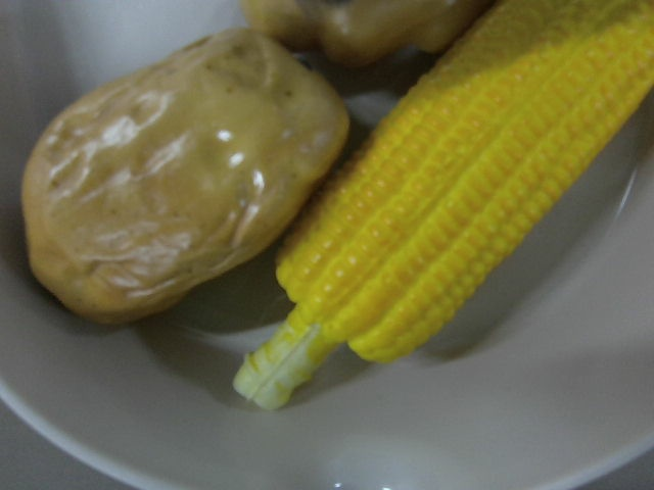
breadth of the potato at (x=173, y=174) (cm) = 6
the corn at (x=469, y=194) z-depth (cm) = 12
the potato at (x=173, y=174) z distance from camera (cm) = 11
